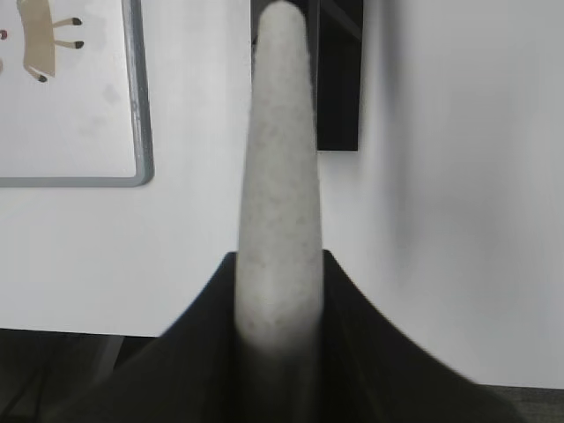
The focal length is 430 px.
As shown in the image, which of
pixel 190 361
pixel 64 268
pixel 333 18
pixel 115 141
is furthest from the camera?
pixel 64 268

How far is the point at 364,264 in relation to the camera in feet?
1.128

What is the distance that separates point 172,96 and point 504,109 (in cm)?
24.2

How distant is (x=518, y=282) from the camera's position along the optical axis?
336 millimetres

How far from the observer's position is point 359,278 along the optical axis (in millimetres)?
347

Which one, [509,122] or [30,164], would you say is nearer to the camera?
[509,122]

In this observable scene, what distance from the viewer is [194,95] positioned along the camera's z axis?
32.5 centimetres

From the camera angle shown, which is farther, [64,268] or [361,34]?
[64,268]

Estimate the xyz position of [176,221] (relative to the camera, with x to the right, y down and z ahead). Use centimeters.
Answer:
(-8.6, 2.1, 34.9)

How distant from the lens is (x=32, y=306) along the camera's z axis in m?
0.377

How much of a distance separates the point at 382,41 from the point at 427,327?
0.224 metres

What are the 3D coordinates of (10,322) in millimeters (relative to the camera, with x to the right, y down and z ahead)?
(-241, 112, 383)

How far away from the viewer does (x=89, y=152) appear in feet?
1.107

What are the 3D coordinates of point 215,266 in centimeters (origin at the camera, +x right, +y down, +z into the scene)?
(-5.6, 5.9, 35.5)

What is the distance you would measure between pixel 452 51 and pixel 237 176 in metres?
0.179

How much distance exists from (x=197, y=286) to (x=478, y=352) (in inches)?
9.22

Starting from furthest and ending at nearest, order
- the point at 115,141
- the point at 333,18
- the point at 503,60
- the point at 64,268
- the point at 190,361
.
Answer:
the point at 64,268 → the point at 115,141 → the point at 503,60 → the point at 333,18 → the point at 190,361

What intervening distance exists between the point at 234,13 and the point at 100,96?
11.8 cm

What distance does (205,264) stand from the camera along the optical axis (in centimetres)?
35.5

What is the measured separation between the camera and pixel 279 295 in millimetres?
87

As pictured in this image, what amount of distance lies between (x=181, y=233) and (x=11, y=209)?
142mm

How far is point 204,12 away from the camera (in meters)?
0.311

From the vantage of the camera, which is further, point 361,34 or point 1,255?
point 1,255
